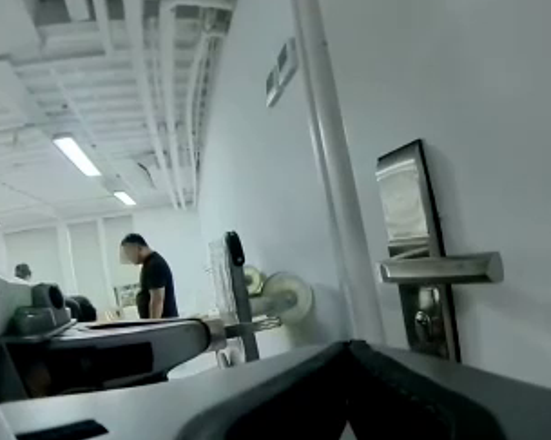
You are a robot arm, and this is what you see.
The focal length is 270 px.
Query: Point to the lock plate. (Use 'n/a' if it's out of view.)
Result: (415, 245)
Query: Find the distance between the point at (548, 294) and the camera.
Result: Around 5.5in
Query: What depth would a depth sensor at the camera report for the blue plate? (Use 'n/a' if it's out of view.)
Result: n/a
